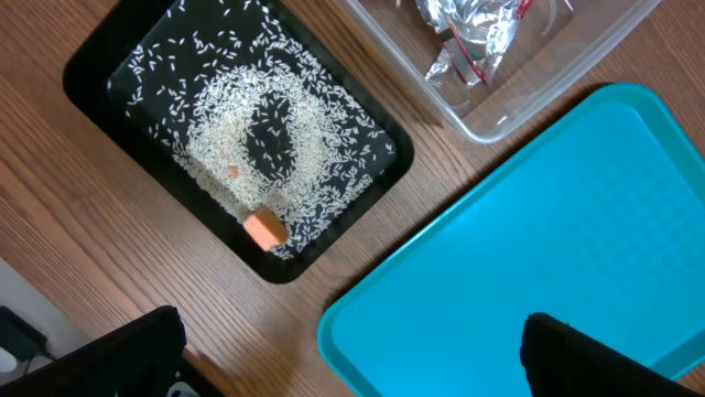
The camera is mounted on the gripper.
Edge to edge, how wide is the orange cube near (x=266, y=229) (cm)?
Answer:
3.8
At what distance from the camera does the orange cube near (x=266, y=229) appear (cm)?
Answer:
32.3
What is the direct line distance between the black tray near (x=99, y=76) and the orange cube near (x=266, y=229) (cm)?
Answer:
20.9
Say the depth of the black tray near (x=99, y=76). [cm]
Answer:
32.6
